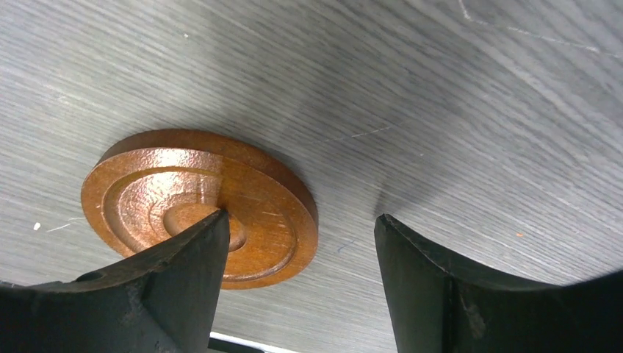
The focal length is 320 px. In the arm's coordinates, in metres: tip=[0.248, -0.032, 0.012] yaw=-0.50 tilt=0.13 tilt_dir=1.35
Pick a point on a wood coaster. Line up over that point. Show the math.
Wood coaster: pixel (172, 174)
Where the gripper would land: (301, 218)
Error right in the image ≈ -0.052 m
Error up in the image ≈ 0.029 m
Image right, in the arm's axes = (cos(yaw), sin(yaw)) = (cos(-0.50), sin(-0.50)) = (0.878, -0.479)
Image up, in the arm's axes = (-sin(yaw), cos(yaw)) = (0.479, 0.878)
Move = error right · image right + error up · image up = -0.052 · (0.878, -0.479) + 0.029 · (0.479, 0.878) = (-0.032, 0.050) m
Goal = tip + move = (0.248, -0.032) + (-0.032, 0.050) = (0.216, 0.018) m
Length of the move = √((-0.032)² + 0.050²) = 0.059 m
Lined up before the move (within 0.02 m)? 0.059 ≥ 0.02, so no
